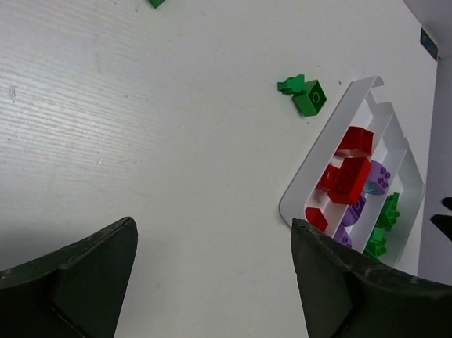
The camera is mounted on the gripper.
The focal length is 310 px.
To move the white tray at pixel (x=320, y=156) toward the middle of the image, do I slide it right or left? Left.
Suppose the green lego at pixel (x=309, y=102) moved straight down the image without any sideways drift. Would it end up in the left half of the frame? No.
